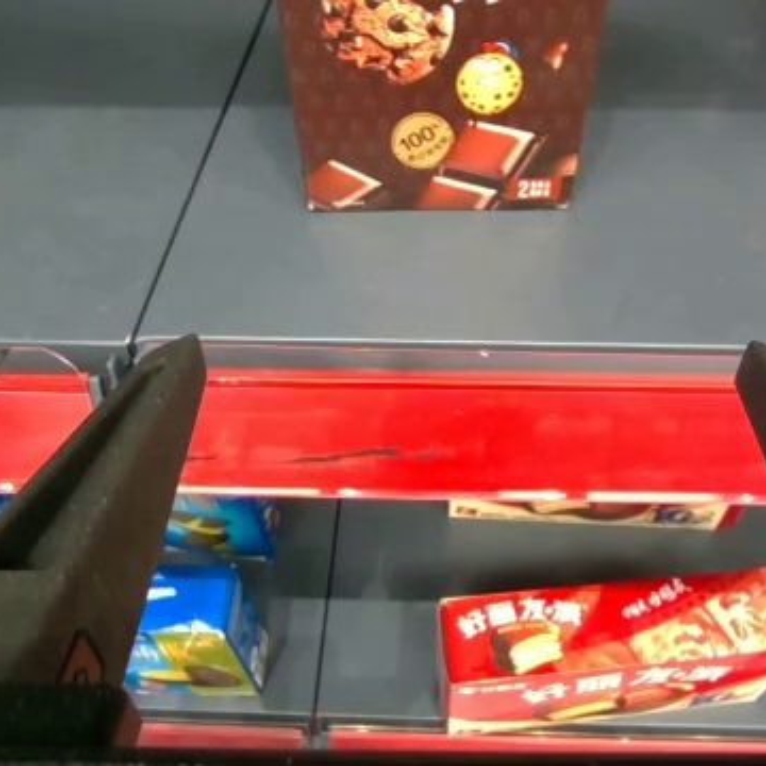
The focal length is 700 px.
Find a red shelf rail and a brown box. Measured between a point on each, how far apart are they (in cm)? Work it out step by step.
Red shelf rail: at (430, 405), depth ≈ 20.9 cm
Brown box: at (441, 96), depth ≈ 21.5 cm
Offset across the image ≈ 9.6 cm
Depth offset = 21.5 - 20.9 = 0.6 cm
Total distance = √(offset across the image² + depth offset²) = √(9.6² + 0.6²) = 9.6 cm
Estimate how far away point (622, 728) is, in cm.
52.2
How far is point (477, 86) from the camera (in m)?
0.213
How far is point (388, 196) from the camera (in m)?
0.240
